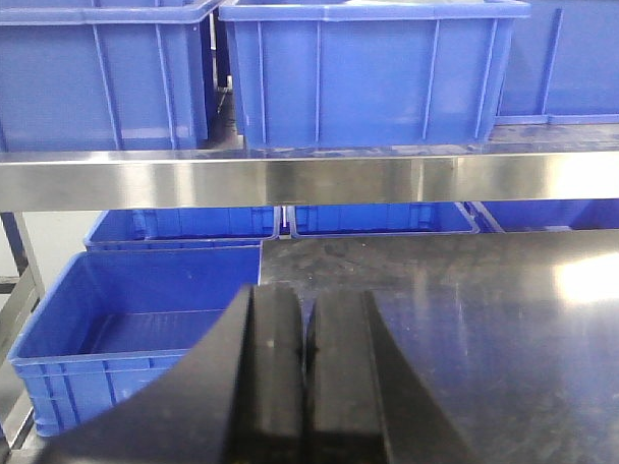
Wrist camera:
For the log: distance between the spot at x=194, y=433 and the spot at x=459, y=447?
A. 6.9 cm B. 3.5 cm C. 1.8 cm D. 0.9 cm
B. 3.5 cm

Please estimate how far the spot at x=494, y=413 lies from the spot at x=93, y=320.
A. 92.6 cm B. 58.7 cm
A. 92.6 cm

How far is the spot at x=18, y=168 from the spot at x=429, y=253?
A. 47.1 cm B. 78.9 cm
A. 47.1 cm

does the spot at x=93, y=320 sit further than 75 cm away from the lens
A. No B. Yes
B. Yes

depth of the spot at x=194, y=433
A. 11.6 cm B. 21.3 cm C. 6.3 cm D. 39.1 cm
C. 6.3 cm

What's farther from the viewpoint: the spot at x=222, y=394 or the spot at x=18, y=168?
A. the spot at x=222, y=394 B. the spot at x=18, y=168
B. the spot at x=18, y=168

